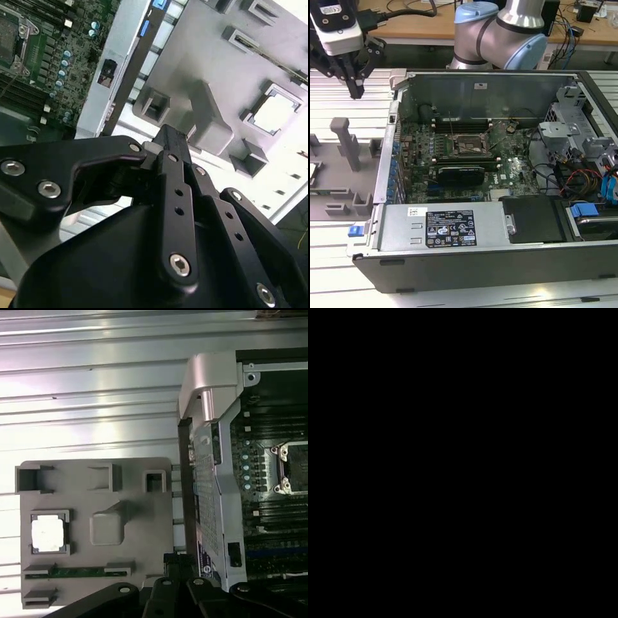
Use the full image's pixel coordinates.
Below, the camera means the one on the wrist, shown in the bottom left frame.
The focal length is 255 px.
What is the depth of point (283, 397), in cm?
32.6
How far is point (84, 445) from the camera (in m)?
0.374
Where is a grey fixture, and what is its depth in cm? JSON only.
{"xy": [140, 560], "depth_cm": 36.4}
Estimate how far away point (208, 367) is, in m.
0.210
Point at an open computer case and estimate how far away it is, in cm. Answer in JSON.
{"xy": [212, 439], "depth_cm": 22.3}
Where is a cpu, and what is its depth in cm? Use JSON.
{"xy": [46, 533], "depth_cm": 34.7}
